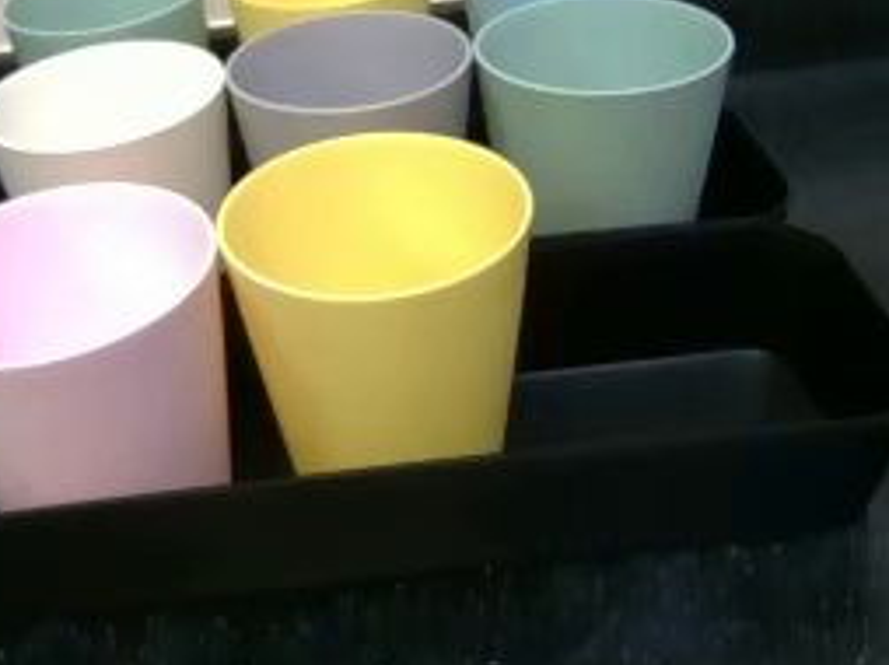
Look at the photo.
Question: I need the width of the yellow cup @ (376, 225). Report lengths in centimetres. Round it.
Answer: about 6 cm

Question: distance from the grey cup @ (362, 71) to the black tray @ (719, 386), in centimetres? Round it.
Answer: about 15 cm

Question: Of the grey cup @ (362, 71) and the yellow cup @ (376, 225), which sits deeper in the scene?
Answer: the grey cup

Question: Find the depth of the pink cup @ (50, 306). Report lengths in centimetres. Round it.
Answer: about 28 cm

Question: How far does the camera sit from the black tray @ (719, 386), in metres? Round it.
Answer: about 0.33 m

